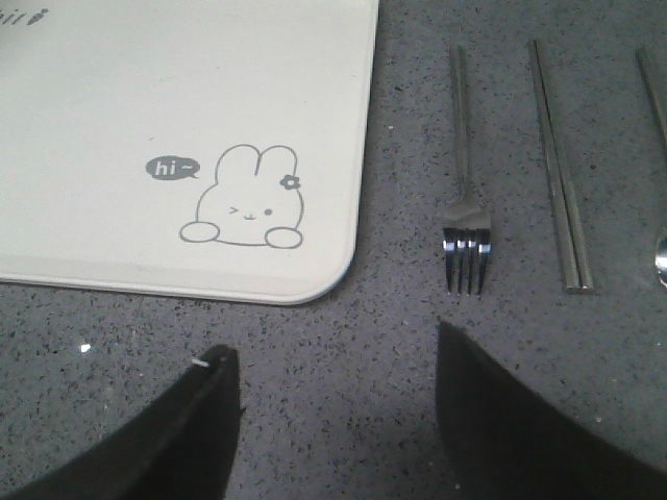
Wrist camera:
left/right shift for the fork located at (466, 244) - right: 67 mm
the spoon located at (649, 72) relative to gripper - right: 200 mm, then up: 54 mm, then forward: 252 mm
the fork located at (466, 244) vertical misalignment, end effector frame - down: 26 mm
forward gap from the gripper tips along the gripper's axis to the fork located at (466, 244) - 152 mm
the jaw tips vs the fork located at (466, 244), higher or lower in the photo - lower
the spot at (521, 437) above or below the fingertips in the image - below
